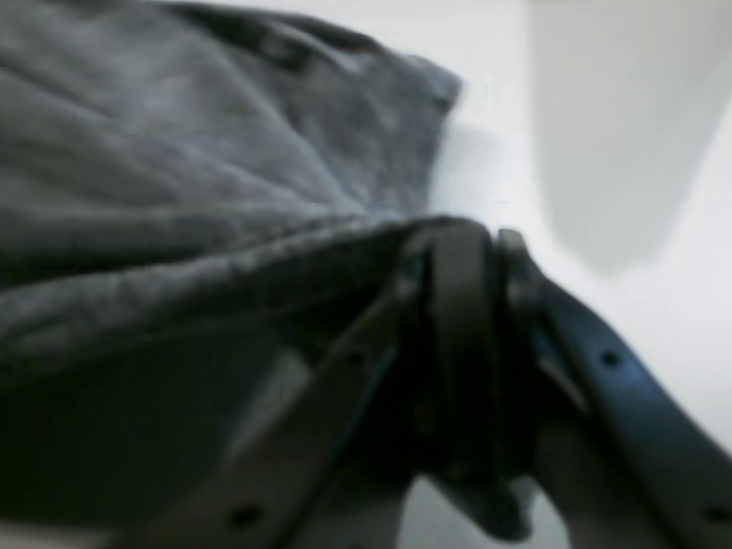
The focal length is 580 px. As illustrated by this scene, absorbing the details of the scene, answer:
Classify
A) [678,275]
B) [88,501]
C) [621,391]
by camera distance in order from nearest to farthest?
[621,391], [88,501], [678,275]

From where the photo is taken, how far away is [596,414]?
0.07 meters

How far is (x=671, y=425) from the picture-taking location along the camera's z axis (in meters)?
0.06

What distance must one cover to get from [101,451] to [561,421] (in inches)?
6.20

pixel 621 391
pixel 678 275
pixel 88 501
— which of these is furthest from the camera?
pixel 678 275

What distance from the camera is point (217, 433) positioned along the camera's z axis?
0.636ft

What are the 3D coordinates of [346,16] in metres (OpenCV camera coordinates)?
(-0.007, -0.118, 0.283)

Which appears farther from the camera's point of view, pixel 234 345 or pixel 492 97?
pixel 492 97

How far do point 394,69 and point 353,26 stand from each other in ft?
0.21

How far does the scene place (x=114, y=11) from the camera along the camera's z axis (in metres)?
0.23

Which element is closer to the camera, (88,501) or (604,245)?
(88,501)

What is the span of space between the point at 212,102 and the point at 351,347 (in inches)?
5.89

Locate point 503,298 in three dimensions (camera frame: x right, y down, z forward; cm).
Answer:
(2.3, 0.4, 9.6)

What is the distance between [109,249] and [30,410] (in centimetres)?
5.4

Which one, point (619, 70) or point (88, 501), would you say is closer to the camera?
point (88, 501)

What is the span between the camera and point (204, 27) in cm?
23.2

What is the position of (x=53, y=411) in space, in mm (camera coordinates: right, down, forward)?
(-91, 42, 194)

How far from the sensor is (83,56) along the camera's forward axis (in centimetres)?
21.9

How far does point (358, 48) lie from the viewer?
23.3 cm

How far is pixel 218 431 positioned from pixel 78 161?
3.63 inches

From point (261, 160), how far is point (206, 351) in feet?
0.21

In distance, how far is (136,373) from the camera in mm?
198

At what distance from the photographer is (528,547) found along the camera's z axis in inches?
7.81
